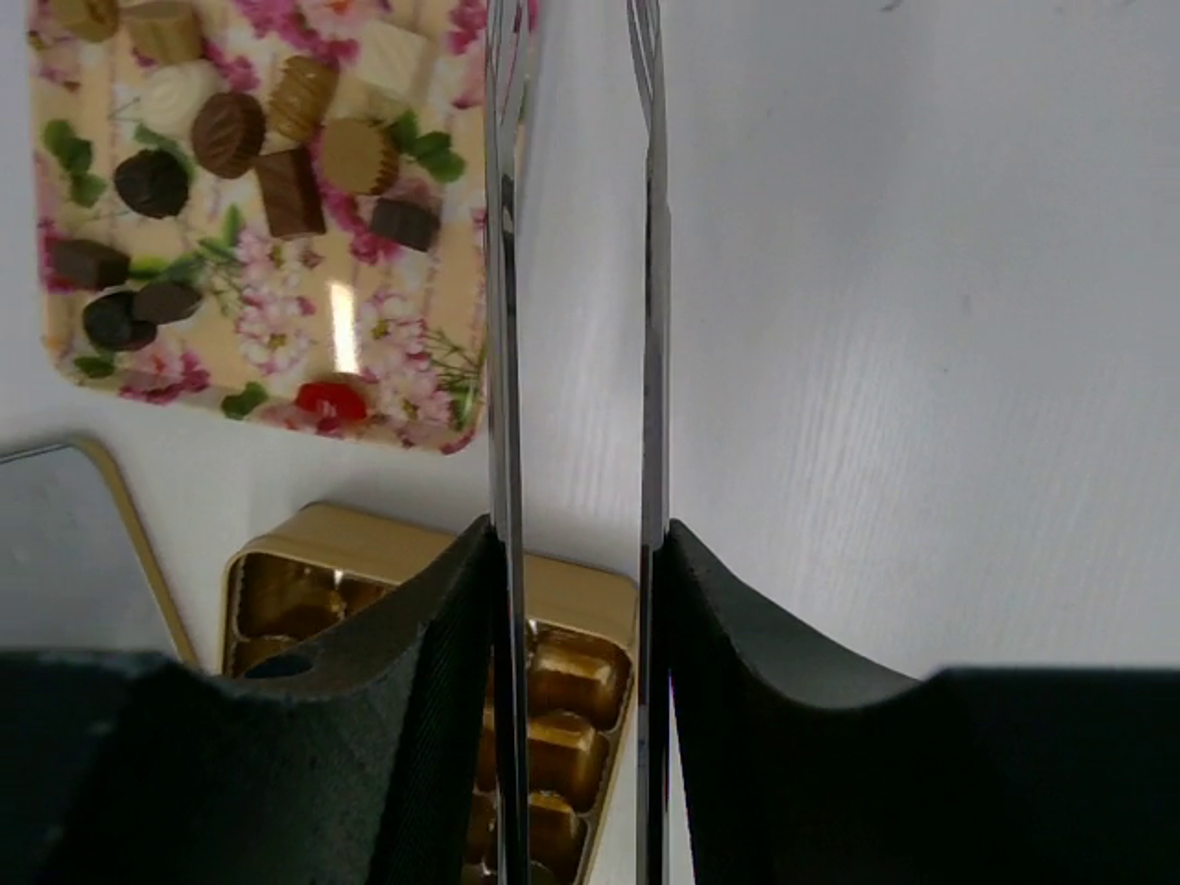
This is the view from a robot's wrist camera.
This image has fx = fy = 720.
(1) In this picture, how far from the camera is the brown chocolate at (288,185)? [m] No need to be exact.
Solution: Estimated at 0.30 metres.
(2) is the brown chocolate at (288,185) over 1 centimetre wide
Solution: Yep.
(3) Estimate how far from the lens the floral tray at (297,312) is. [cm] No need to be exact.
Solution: Around 33 centimetres.
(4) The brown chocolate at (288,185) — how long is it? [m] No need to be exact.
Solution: close to 0.03 metres
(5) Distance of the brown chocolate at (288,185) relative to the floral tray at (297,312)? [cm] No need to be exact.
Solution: Around 6 centimetres, point to point.
